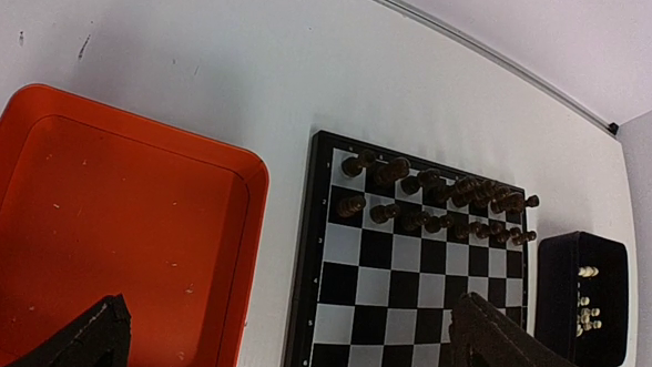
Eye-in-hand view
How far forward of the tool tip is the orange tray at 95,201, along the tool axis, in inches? 5.5 inches
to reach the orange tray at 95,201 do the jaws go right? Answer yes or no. no
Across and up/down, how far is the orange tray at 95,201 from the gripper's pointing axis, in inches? 5.6 inches left / 2.6 inches down
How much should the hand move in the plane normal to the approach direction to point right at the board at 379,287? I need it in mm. 72 millimeters right / 153 millimeters down
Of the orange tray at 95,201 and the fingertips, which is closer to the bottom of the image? the fingertips
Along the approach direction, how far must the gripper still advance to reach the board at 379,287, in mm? 142 millimeters
